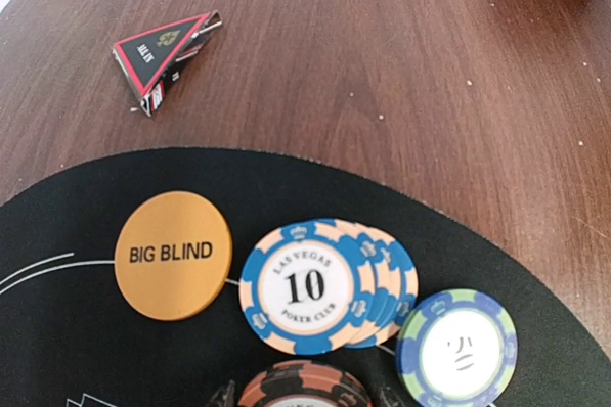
Estimate how much forward motion is left before the fingertips come level with the BIG BLIND button at <173, 256>.
[a] 12.8 centimetres [b] 3.9 centimetres [c] 7.1 centimetres
[b] 3.9 centimetres
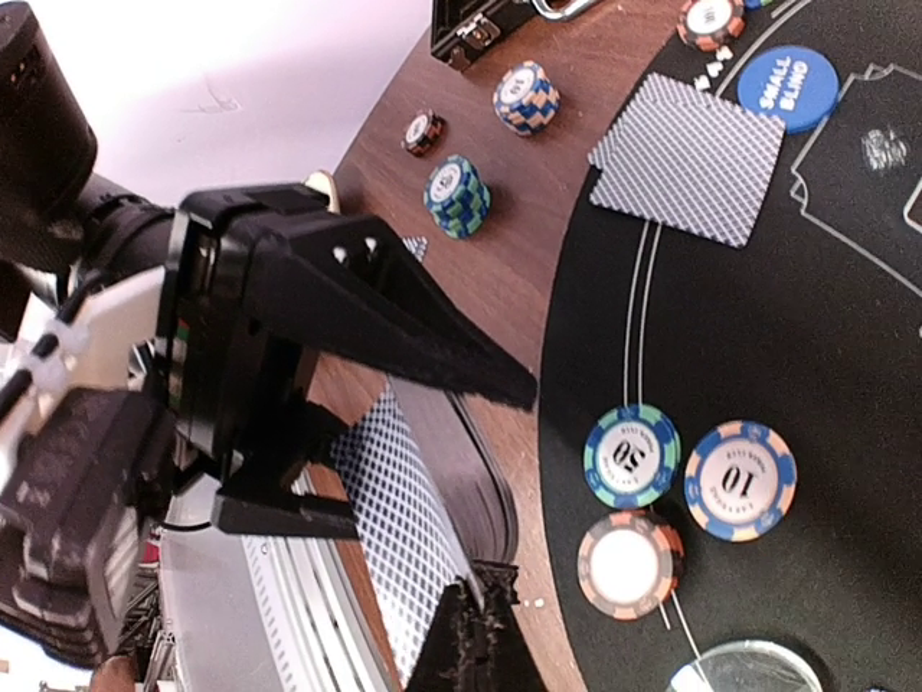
Estimate how much forward motion is left before the fingertips come level with the top card at <396, 541>.
[a] 1.8 centimetres [b] 2.8 centimetres [c] 4.5 centimetres [d] 1.1 centimetres
[b] 2.8 centimetres
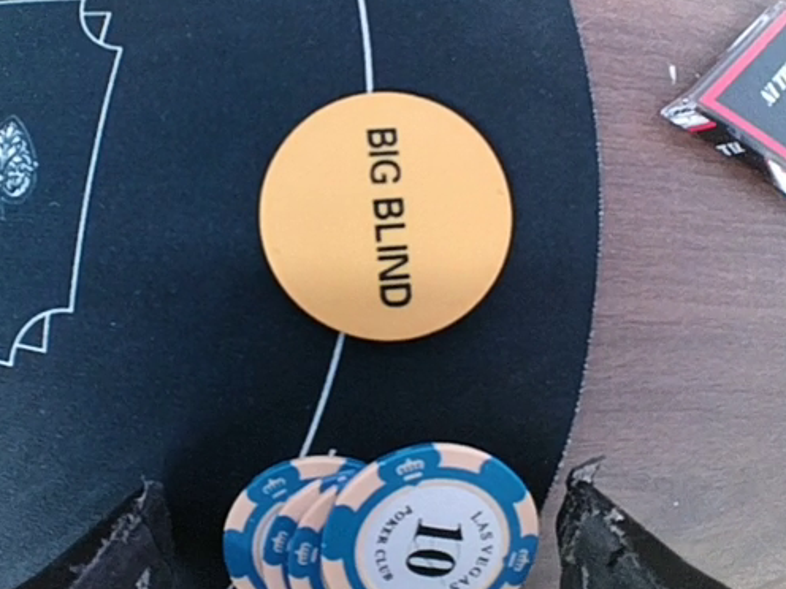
Estimate how much forward motion is left before the fingertips come level with the orange BIG BLIND disc at <385, 216>.
[a] 3.1 centimetres [b] 1.8 centimetres [c] 1.1 centimetres [d] 5.3 centimetres
[a] 3.1 centimetres
